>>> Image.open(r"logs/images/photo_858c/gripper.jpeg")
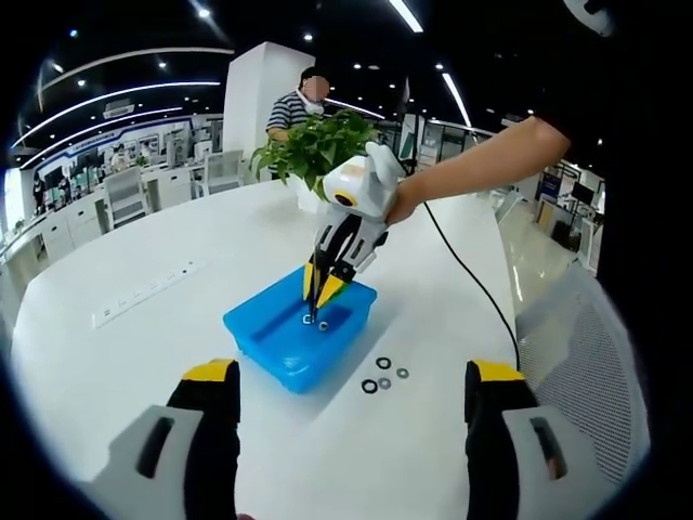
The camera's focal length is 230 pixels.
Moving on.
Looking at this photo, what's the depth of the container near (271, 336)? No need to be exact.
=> ~276 mm
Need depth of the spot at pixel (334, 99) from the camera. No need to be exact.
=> ~4692 mm
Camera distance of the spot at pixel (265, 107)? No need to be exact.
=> ~2481 mm
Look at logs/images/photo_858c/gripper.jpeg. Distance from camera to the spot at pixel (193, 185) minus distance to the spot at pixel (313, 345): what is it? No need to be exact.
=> ~1751 mm
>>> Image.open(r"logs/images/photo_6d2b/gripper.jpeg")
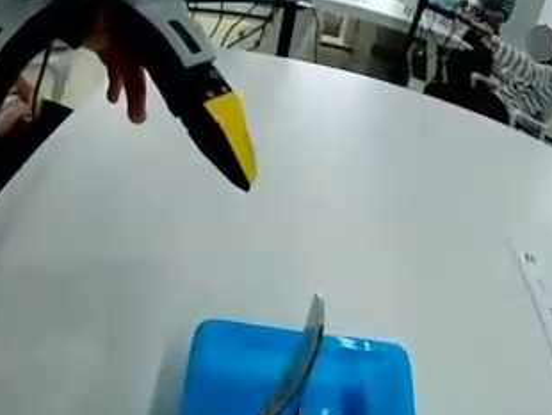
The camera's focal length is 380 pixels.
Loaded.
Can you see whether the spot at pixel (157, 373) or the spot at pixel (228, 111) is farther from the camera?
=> the spot at pixel (157, 373)
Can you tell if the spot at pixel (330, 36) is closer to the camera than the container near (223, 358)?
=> no
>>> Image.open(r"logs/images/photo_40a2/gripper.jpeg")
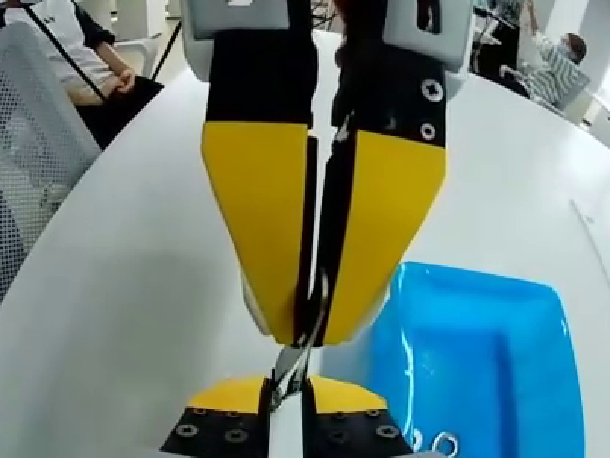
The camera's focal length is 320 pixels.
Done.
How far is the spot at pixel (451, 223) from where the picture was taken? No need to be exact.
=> ~257 mm
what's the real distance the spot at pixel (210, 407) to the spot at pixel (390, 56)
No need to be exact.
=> ~101 mm
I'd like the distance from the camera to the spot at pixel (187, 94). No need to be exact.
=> ~339 mm
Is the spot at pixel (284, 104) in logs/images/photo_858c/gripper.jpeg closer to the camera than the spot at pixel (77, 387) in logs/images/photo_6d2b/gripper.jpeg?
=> no
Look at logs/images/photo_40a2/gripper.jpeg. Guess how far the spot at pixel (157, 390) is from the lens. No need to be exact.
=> ~137 mm
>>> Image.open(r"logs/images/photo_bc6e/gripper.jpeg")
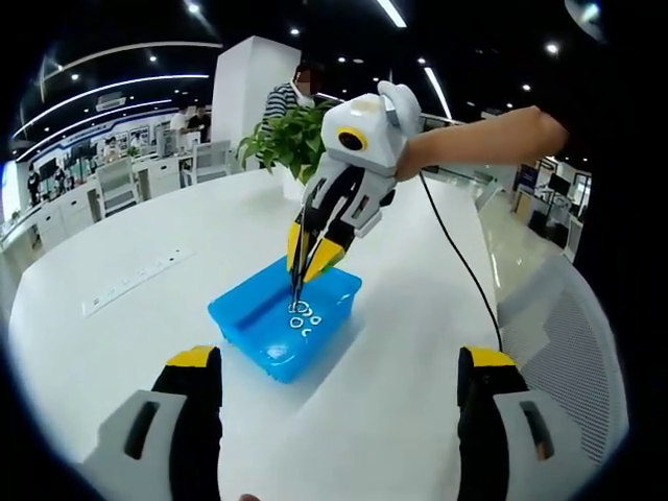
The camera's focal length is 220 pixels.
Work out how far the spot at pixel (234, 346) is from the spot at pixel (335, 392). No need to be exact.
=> ~133 mm
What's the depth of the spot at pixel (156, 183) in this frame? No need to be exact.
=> ~1711 mm
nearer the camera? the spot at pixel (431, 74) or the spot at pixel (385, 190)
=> the spot at pixel (385, 190)
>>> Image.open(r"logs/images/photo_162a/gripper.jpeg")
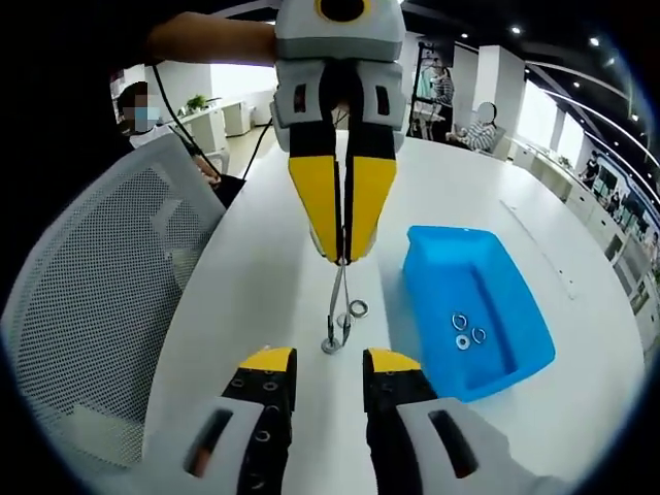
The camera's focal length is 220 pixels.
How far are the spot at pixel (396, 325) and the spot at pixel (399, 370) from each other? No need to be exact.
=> ~111 mm
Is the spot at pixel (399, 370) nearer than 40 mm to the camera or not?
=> no
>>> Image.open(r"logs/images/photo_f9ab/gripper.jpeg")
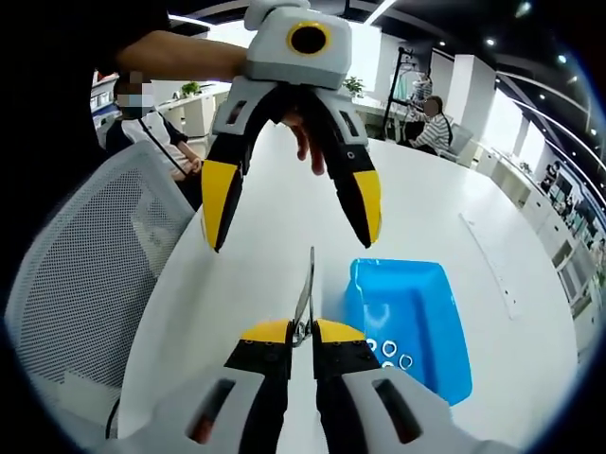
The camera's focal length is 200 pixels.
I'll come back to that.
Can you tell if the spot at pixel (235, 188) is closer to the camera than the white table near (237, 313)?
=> yes
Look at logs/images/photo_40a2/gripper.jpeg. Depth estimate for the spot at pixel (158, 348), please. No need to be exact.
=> ~153 mm
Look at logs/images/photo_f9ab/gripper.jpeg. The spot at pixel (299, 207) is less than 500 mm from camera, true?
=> yes
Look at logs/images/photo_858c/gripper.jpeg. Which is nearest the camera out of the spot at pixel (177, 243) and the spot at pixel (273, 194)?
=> the spot at pixel (177, 243)
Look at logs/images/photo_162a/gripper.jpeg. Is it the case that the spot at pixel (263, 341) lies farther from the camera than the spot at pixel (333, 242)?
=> yes
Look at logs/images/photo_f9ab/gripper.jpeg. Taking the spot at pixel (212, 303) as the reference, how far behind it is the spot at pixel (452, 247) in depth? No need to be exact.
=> ~99 mm
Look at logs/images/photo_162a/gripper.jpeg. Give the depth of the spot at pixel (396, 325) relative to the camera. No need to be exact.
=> ~186 mm
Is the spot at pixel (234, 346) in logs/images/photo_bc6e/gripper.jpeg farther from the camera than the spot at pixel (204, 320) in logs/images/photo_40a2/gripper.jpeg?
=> yes
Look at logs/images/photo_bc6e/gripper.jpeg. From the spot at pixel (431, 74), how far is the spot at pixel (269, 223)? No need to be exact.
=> ~4326 mm
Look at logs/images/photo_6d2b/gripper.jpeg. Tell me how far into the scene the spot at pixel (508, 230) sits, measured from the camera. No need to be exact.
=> ~416 mm
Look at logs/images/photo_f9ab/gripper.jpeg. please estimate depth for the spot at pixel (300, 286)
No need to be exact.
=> ~232 mm
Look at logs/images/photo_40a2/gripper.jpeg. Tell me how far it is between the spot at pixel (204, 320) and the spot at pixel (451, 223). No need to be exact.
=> ~211 mm
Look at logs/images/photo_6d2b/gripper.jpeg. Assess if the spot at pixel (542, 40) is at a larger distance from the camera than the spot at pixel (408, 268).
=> yes
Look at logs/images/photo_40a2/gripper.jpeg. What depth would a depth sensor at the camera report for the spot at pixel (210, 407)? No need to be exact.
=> ~78 mm
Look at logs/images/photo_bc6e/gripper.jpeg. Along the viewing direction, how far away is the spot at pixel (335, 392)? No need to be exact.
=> ~200 mm
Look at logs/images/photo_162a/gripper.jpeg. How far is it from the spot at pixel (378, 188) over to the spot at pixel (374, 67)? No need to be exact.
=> ~88 mm
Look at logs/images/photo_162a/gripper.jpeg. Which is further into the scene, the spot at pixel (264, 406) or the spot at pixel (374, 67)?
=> the spot at pixel (374, 67)
